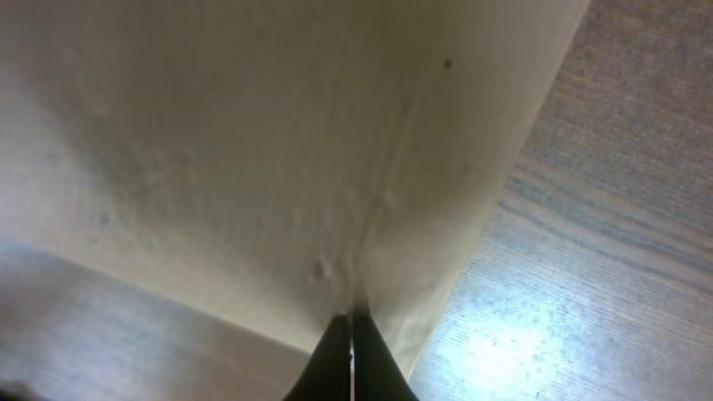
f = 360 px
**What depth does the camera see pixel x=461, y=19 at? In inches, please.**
6.1

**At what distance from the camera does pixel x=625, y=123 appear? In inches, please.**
6.2

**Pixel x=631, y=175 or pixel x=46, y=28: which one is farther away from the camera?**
pixel x=46, y=28

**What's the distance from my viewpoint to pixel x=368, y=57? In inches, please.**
6.5

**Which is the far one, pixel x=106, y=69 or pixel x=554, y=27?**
pixel x=106, y=69

